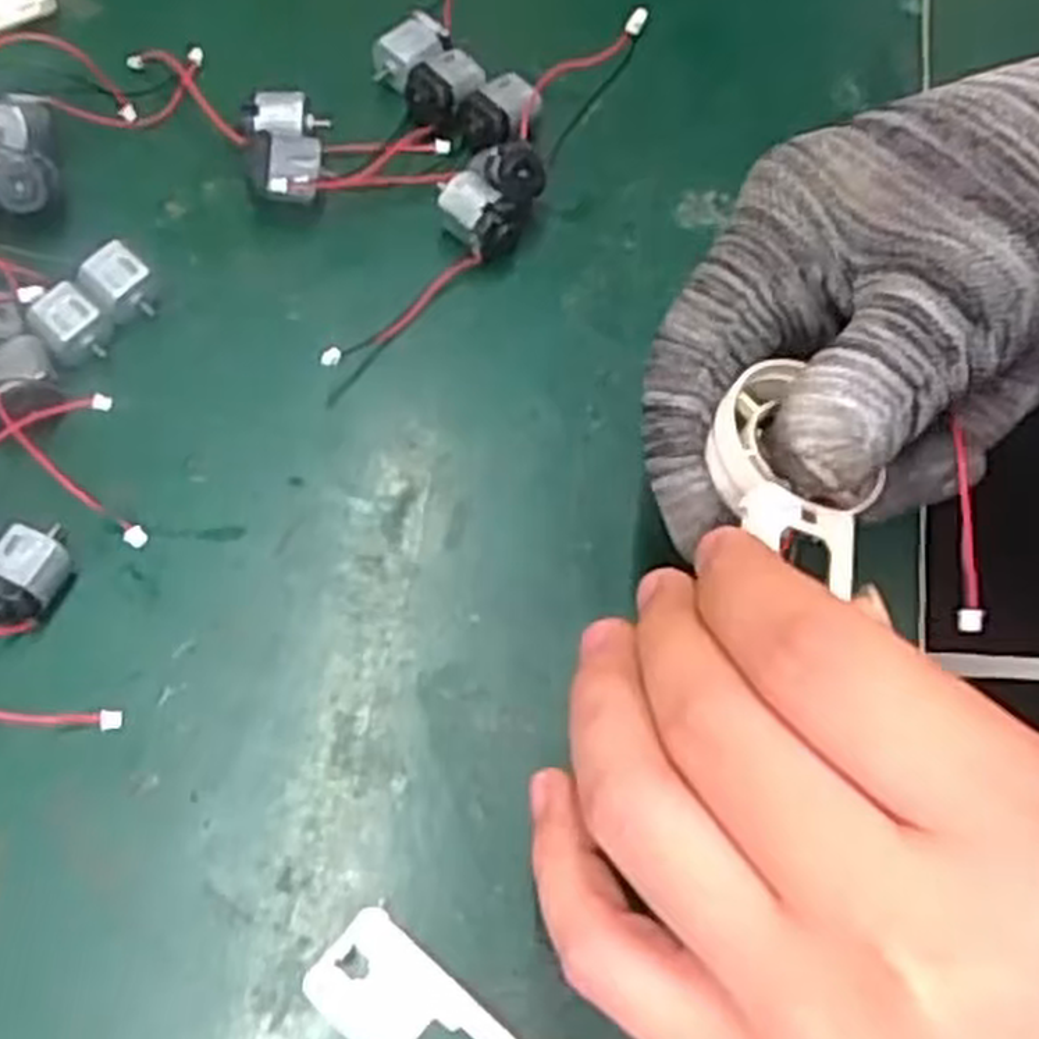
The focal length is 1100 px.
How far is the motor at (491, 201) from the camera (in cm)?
33.9
